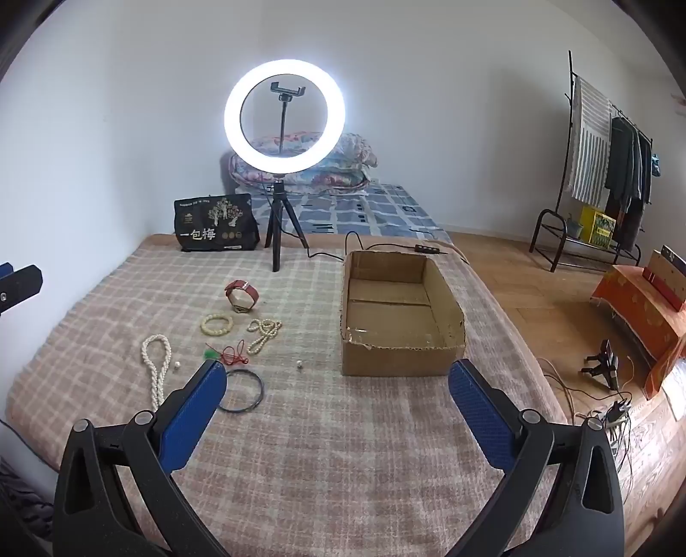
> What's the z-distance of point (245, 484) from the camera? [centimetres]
Maybe 19.6 centimetres.
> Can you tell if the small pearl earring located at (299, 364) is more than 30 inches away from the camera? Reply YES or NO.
NO
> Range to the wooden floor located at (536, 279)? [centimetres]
Its depth is about 124.9 centimetres.
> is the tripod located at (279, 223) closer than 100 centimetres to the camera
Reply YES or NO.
YES
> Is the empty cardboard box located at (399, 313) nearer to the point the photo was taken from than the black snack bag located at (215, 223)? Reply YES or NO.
YES
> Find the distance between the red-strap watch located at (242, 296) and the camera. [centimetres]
That's 45.7 centimetres.
